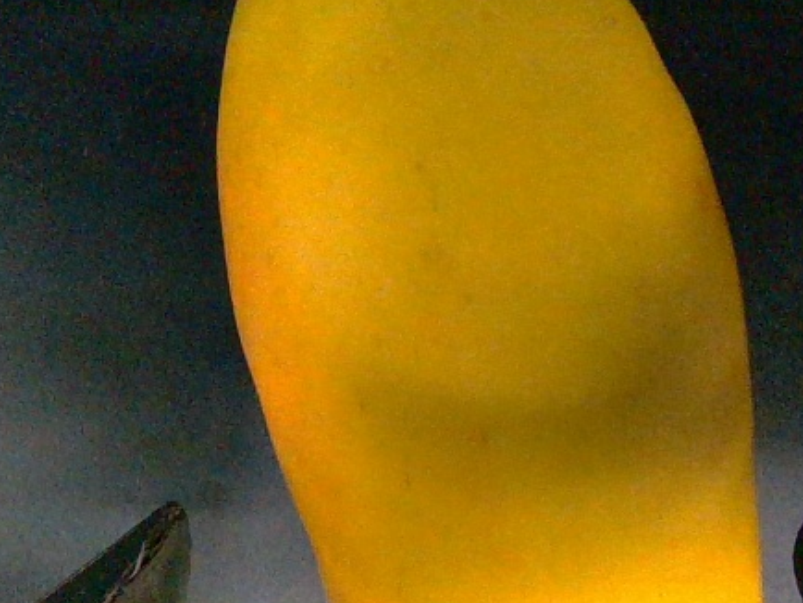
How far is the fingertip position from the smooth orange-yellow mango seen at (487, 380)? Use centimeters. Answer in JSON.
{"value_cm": 4.0}
